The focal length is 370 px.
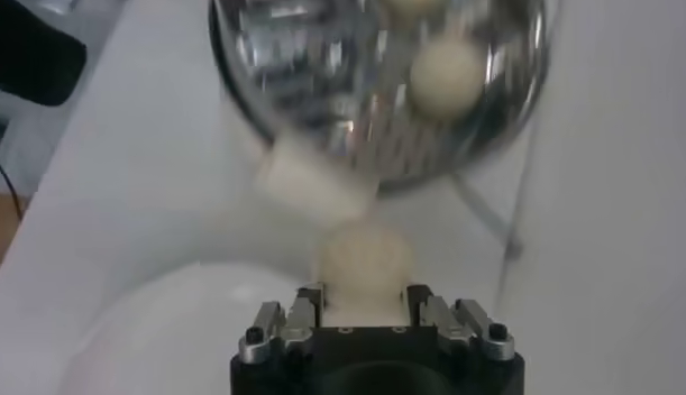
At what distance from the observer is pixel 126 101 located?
0.425 metres

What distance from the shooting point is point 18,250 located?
0.378 metres

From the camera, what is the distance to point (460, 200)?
1.769 ft

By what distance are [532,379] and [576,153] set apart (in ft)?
1.065

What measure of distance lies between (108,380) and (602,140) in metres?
0.672

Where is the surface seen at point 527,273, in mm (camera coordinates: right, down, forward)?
(260, 107, 518)

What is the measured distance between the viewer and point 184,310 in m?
0.409

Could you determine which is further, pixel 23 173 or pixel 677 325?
pixel 23 173

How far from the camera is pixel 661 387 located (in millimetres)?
335

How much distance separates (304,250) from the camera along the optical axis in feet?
1.521

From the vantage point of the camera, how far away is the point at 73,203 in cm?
39.7

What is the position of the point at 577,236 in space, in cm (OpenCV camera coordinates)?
(30.6, 5.0, 47.6)

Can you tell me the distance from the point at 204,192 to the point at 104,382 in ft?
0.724

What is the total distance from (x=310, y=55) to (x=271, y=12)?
50 mm

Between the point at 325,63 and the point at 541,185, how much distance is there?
0.406m

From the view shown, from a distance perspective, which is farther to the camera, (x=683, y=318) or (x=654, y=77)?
(x=654, y=77)

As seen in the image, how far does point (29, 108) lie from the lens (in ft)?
2.715

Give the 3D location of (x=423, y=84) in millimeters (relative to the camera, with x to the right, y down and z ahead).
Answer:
(78, -108, 358)

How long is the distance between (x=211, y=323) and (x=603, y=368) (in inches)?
16.81

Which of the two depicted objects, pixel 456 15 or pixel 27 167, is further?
pixel 27 167

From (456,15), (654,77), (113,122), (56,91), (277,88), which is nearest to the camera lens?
(277,88)

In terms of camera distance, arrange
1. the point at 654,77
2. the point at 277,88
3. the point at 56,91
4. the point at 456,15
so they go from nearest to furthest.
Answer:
the point at 277,88 < the point at 456,15 < the point at 654,77 < the point at 56,91

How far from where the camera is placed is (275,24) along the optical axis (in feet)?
1.095
